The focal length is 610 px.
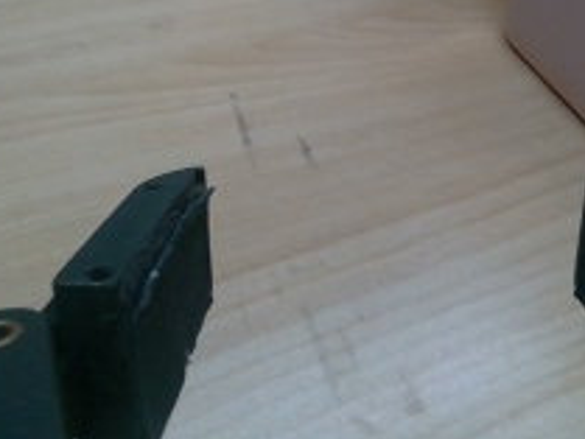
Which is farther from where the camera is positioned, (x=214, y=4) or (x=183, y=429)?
(x=214, y=4)

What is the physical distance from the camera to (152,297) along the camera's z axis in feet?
0.253

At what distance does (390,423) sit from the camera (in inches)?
7.08

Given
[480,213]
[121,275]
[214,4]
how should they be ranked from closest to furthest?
[121,275] < [480,213] < [214,4]

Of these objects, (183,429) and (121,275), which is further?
(183,429)

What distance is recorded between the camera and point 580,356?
188 mm

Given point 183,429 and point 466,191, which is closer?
point 183,429

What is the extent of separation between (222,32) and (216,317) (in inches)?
5.46

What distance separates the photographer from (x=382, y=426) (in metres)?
0.179

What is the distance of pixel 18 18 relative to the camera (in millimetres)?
283

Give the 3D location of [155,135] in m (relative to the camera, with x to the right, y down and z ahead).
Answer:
(-0.054, -0.033, 0.242)

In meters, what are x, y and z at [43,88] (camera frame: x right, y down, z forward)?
(-0.104, -0.056, 0.258)

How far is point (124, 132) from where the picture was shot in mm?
244

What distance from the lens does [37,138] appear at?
0.798 feet

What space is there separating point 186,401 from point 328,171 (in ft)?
0.313

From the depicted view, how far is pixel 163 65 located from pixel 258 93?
45 mm

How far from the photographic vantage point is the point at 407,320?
19.7cm

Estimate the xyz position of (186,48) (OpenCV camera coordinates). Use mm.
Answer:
(-47, -76, 269)

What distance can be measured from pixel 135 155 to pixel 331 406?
0.120 m

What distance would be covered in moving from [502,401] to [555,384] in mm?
18

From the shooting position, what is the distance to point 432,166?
230 mm

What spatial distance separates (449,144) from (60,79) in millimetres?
165

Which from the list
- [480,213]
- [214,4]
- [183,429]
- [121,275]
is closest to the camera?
[121,275]
